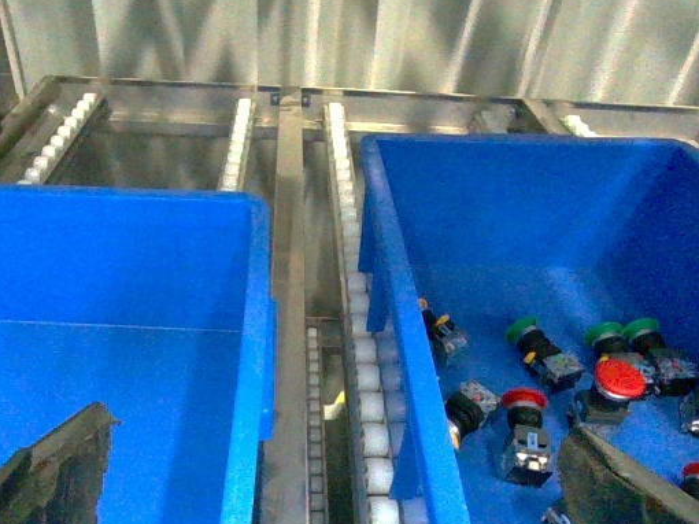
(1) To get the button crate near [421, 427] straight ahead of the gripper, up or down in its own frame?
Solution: Down
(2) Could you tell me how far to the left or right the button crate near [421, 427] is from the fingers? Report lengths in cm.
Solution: Right: 7.5 cm
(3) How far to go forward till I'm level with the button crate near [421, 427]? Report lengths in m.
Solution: 0.172 m
